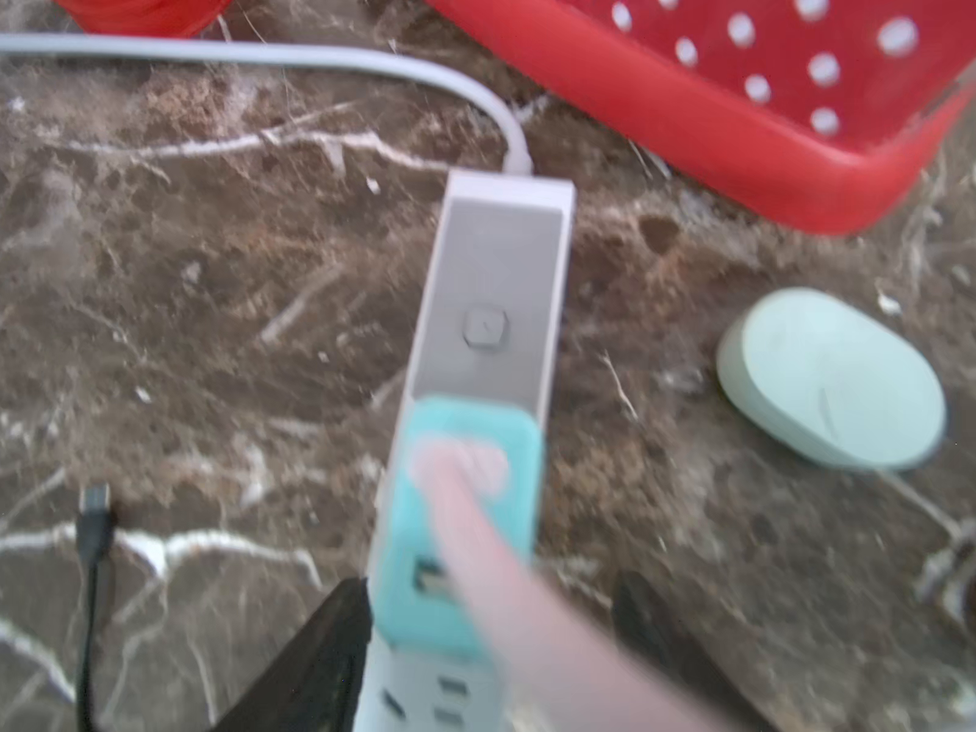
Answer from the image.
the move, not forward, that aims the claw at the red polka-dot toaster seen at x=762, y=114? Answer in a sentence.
In the plane normal to the approach direction, the tool must move to align with the red polka-dot toaster seen at x=762, y=114 by 8.4 centimetres right and 9.6 centimetres up.
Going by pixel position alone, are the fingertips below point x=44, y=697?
No.
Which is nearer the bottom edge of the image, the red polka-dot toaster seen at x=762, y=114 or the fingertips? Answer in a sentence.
The fingertips are closer to the bottom edge than the red polka-dot toaster seen at x=762, y=114.
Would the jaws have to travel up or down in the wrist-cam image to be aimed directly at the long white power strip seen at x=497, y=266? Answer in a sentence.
Pointing the TCP at the long white power strip seen at x=497, y=266 means moving it in the image up.
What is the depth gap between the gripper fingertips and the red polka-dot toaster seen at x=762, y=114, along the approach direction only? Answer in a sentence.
The forward offset of the red polka-dot toaster seen at x=762, y=114 from the gripper's fingertips along the approach axis is 8.5 centimetres.
